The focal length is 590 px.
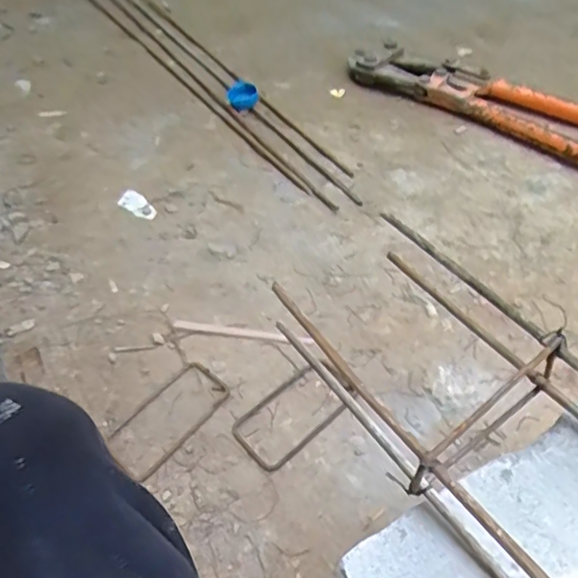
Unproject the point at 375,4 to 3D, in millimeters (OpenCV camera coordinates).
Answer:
(210, -688, 1435)

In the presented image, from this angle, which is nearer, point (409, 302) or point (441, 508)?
point (441, 508)

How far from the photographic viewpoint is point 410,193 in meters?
0.90

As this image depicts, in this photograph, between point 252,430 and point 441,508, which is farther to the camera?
point 252,430

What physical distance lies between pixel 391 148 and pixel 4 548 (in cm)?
84.4

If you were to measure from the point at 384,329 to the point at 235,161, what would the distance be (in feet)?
1.31

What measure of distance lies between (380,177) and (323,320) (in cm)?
28.6

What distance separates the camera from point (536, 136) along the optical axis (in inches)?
36.44

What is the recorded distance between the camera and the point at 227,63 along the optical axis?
1.14 meters

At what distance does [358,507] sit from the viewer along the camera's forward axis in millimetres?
606

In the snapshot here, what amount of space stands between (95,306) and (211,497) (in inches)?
12.71

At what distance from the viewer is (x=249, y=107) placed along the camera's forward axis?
3.530 feet

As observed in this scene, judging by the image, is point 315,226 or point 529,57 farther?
point 529,57

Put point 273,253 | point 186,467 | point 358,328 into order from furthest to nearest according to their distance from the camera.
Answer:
point 273,253 > point 358,328 > point 186,467

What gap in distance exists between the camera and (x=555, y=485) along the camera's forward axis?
419 millimetres

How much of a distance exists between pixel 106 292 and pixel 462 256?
0.50 meters

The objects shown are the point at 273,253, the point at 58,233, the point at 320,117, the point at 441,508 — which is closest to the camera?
the point at 441,508

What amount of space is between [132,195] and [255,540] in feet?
1.84

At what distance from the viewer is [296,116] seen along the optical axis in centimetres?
106.5

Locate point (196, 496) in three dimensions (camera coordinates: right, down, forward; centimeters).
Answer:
(-9.8, 22.0, 62.9)

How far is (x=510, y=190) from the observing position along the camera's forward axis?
2.916 ft

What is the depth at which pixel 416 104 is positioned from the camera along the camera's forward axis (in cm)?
103.2

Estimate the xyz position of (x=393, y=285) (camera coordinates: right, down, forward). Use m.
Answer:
(0.139, -0.005, 0.791)
